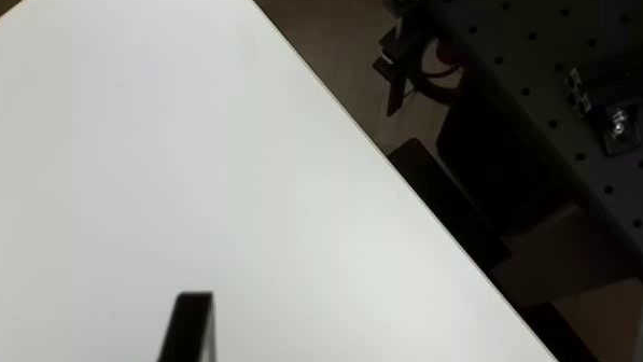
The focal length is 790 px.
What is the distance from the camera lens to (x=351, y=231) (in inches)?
25.95

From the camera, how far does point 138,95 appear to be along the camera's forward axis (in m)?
0.697

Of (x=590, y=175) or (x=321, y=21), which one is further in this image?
(x=321, y=21)

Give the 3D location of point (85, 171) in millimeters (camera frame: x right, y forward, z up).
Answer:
(-207, 684, 8)

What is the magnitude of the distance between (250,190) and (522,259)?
57.7cm

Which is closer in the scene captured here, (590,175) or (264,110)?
(590,175)

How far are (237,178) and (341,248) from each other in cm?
10.8

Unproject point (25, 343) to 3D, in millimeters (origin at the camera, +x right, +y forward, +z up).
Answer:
(-252, 653, -138)

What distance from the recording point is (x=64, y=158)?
27.06 inches

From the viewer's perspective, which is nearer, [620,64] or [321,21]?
[620,64]

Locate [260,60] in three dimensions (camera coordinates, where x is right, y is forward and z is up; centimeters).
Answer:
(-5.4, 69.7, 10.4)

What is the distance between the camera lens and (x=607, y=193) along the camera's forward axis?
0.580 m

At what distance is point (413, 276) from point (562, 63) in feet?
0.658

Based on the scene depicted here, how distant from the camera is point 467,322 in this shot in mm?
640

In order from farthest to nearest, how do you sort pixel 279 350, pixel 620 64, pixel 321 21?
pixel 321 21 > pixel 279 350 > pixel 620 64

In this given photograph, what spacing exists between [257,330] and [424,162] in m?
0.832

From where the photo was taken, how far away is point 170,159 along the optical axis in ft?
2.236

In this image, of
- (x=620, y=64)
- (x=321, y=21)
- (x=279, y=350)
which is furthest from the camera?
(x=321, y=21)

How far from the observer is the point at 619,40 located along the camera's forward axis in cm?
60.6

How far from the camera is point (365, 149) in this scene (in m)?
0.674

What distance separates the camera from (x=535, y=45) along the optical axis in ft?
1.996

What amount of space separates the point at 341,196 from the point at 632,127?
228 millimetres

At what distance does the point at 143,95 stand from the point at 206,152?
7.8cm
